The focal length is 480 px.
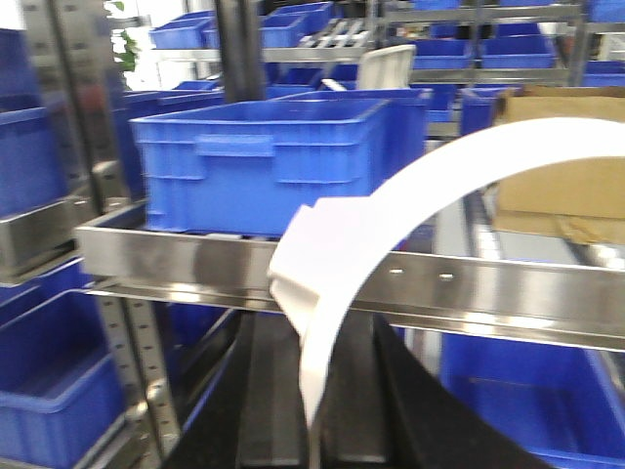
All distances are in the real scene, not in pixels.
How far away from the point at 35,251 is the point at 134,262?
21.8cm

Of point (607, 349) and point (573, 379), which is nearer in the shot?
point (607, 349)

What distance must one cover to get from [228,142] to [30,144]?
422 millimetres

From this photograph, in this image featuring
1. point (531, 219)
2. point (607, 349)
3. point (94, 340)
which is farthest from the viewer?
point (94, 340)

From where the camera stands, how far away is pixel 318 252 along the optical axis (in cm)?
10.8

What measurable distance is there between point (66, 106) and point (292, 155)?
1.296 ft

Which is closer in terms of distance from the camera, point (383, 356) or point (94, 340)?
point (383, 356)

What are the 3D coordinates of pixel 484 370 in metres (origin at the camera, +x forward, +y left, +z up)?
(1.238, -0.442, -0.386)

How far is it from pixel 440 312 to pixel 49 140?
725 mm

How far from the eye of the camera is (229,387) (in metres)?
0.09

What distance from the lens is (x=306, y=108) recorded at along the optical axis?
972mm

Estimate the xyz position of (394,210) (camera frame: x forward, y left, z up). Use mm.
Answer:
(106, -18, 2)

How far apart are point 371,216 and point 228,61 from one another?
101.2 cm

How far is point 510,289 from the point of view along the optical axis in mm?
580

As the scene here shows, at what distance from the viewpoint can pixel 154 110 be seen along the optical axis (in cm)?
107.4

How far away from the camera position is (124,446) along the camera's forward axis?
929 mm

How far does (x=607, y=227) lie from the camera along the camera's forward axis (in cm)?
68.3

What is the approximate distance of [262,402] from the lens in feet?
0.27

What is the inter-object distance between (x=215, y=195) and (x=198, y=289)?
13.4cm

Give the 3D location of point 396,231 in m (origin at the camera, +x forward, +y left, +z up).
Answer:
(0.103, -0.018, -0.002)

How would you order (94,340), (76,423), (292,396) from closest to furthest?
(292,396)
(76,423)
(94,340)

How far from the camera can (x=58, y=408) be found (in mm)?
986

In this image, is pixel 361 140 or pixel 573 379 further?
pixel 573 379
